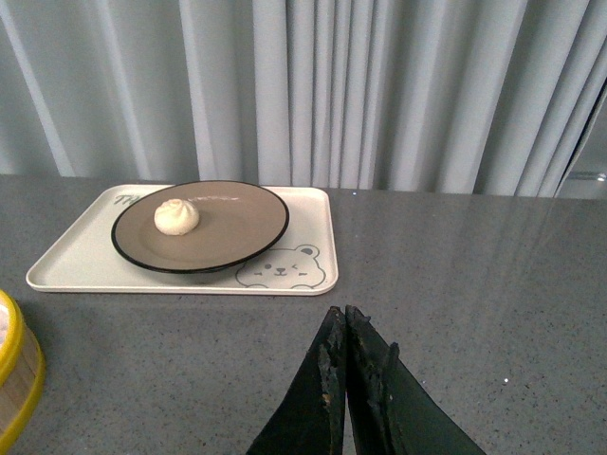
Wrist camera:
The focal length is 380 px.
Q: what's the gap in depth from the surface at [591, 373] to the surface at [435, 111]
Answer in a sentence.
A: Relative to the camera, the surface at [435, 111] is deeper than the surface at [591, 373] by 263 mm.
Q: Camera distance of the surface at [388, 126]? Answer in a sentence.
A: The z-distance from the camera to the surface at [388, 126] is 650 mm.
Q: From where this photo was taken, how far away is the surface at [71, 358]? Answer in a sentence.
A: The surface at [71, 358] is at a depth of 360 mm.
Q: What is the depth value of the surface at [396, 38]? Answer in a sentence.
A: The camera sees the surface at [396, 38] at a depth of 566 mm.
